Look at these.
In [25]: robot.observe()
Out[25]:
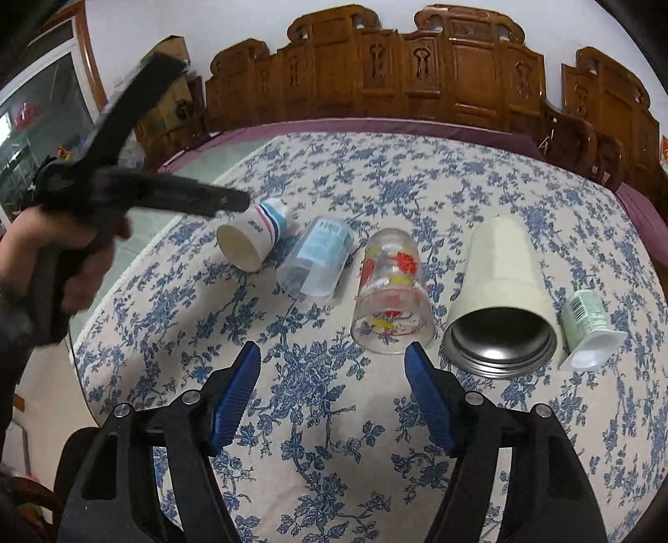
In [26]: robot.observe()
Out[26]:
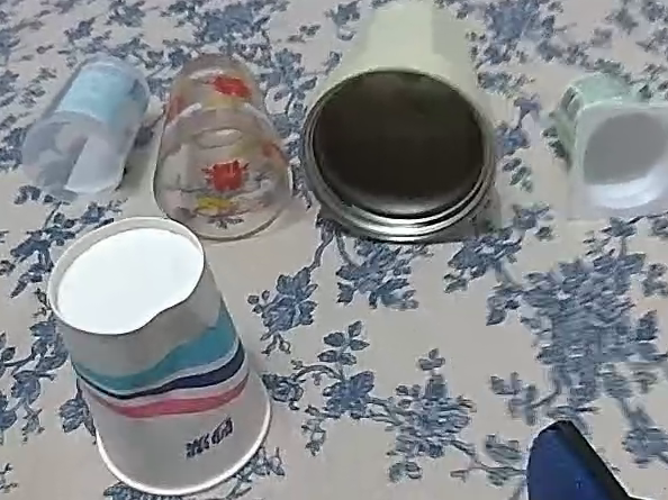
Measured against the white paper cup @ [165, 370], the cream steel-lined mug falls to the right in the image.
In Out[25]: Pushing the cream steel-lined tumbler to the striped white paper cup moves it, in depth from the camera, farther
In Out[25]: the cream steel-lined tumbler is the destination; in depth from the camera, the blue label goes closer
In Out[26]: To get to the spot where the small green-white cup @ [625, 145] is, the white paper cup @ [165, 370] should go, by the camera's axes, 8.2 inches right, 3.4 inches up and 3.5 inches forward.
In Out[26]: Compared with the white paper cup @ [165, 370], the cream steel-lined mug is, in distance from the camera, farther.
